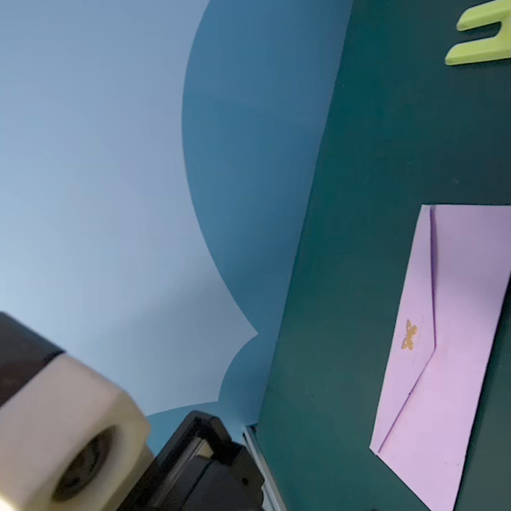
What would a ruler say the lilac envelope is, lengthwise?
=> 21.6 cm
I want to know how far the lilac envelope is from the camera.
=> 32.0 cm
